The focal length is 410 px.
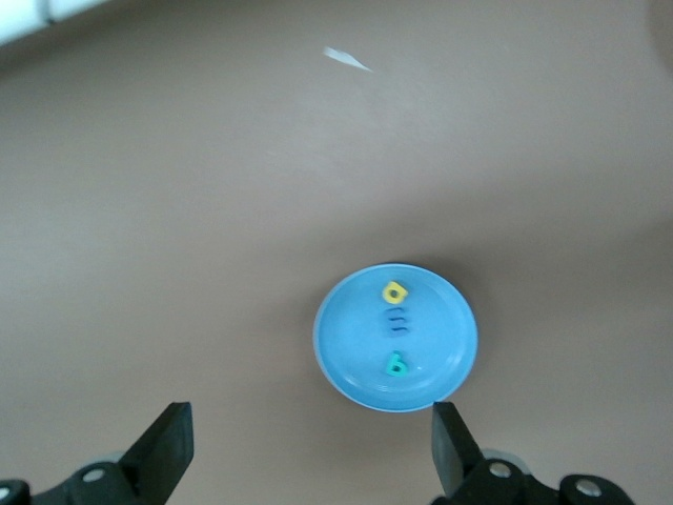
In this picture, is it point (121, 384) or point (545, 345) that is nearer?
point (545, 345)

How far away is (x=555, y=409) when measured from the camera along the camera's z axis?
1.709 ft

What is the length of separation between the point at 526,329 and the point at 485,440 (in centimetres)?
16.4

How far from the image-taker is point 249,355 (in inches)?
21.63

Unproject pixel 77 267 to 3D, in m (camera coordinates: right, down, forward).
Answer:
(-0.355, 0.014, 0.547)

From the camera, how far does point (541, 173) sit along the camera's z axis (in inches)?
18.12

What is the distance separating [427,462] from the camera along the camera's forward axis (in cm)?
55.7

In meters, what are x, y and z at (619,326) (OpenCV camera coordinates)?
(0.339, 0.084, 0.489)

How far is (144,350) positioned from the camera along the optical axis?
0.565 meters

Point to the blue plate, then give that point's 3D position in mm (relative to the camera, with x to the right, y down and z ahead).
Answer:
(442, 337), at (128, 100, 508)

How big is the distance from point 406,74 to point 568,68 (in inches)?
6.79

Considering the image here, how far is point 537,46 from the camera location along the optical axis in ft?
1.417

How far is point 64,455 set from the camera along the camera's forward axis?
2.035 feet

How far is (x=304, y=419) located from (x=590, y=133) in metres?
0.500

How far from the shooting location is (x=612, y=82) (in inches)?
17.02

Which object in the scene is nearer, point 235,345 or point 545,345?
point 545,345

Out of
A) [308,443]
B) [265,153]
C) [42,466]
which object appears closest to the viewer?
[265,153]

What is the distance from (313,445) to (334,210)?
13.03 inches
